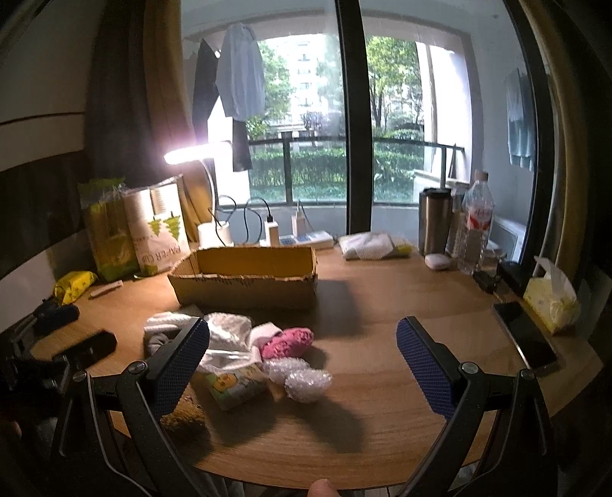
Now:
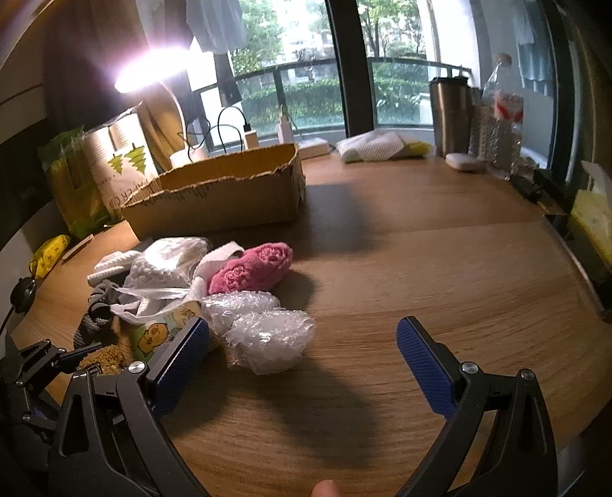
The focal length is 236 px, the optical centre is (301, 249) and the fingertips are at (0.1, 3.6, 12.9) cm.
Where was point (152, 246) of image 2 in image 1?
[210, 317]
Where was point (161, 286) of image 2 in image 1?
[227, 349]
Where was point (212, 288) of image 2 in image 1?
[265, 354]
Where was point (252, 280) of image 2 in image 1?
[291, 351]
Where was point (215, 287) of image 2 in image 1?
[269, 354]
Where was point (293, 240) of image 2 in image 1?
[310, 325]
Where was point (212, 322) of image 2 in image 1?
[269, 374]
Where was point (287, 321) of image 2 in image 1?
[319, 375]
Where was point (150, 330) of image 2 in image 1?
[221, 377]
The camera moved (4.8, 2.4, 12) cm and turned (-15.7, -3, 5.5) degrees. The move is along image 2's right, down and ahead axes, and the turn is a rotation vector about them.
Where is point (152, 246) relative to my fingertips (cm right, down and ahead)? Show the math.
Same point in image 1: (210, 317)
Lens distortion: too large to triangulate
Depth ≈ 20.8 cm
Right of the camera ≈ -15.4 cm
Down from the camera ≈ -0.4 cm
Offset = (right, down, depth) - fingertips = (-15.4, -0.4, 20.8) - (0.1, 3.6, 12.9) = (-15.5, -4.0, 7.9) cm
Between the fingers? no
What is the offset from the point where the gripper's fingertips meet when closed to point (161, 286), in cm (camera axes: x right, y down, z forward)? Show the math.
Same point in image 1: (227, 349)
Lens distortion: too large to triangulate
Depth ≈ 16.8 cm
Right of the camera ≈ -11.5 cm
Down from the camera ≈ 3.1 cm
Offset = (right, down, depth) - fingertips = (-11.5, 3.1, 16.8) - (0.1, 3.6, 12.9) = (-11.6, -0.5, 3.9) cm
Between the fingers? no
